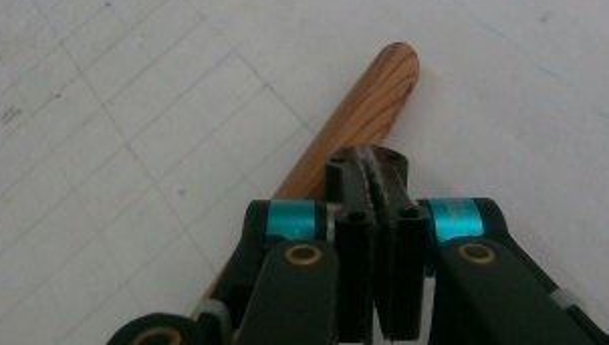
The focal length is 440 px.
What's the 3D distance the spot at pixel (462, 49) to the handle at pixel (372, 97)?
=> About 43 mm, straight-line.
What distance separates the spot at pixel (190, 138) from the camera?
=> The depth is 142 mm.
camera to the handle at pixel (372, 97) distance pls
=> The handle at pixel (372, 97) sits about 103 mm away.
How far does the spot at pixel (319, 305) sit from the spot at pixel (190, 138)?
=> Roughly 96 mm.
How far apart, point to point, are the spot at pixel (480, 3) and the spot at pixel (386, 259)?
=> Around 93 mm.
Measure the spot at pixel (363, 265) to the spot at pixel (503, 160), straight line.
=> That's roughly 59 mm.
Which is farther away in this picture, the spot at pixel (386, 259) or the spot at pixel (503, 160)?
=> Looks like the spot at pixel (503, 160).
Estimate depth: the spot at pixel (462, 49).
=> It's 126 mm away.
